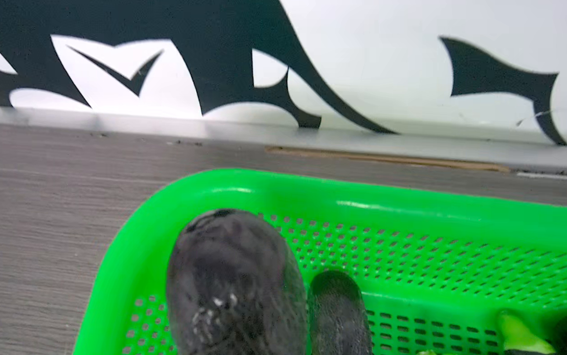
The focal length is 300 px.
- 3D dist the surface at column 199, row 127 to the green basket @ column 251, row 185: 0.174 m
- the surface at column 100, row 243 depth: 0.240 m
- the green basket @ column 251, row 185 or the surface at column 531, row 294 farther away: The surface at column 531, row 294
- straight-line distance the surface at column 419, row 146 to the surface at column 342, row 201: 0.176 m
